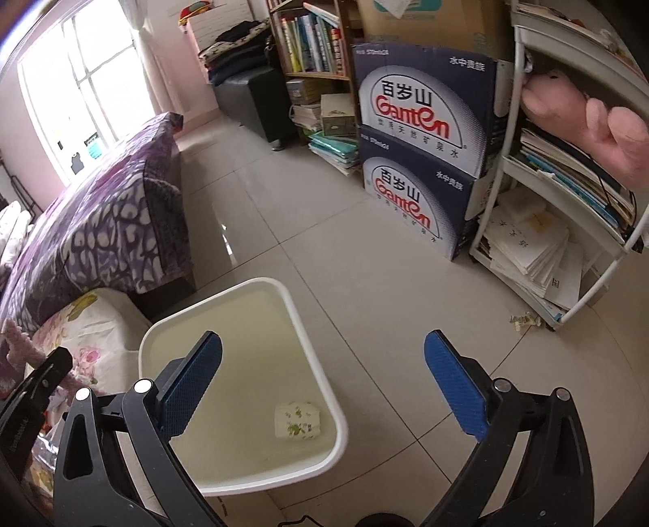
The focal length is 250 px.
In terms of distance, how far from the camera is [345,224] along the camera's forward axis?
70.9 cm

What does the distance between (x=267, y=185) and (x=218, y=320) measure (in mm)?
726

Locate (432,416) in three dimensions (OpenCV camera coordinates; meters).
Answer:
(0.201, 0.283, 0.374)

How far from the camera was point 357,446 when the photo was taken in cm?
36.7

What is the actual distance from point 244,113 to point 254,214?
72.9cm

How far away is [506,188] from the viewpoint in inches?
18.52

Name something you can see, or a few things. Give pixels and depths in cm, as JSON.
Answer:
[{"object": "crumpled paper cup", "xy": [297, 419], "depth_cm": 37.4}]

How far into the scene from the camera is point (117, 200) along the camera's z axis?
385 millimetres

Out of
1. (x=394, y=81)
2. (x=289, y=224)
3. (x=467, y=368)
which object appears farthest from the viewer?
(x=289, y=224)

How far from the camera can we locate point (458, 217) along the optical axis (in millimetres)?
471

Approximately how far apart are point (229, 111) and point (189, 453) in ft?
6.43

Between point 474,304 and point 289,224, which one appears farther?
point 289,224

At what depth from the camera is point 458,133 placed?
363 millimetres

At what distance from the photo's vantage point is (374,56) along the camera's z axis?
0.40 m

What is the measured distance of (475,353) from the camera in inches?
16.83

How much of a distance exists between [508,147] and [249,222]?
74.7cm

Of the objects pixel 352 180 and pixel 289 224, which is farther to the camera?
pixel 352 180

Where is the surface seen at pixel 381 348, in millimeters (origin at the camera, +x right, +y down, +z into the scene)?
(116, 169, 480)
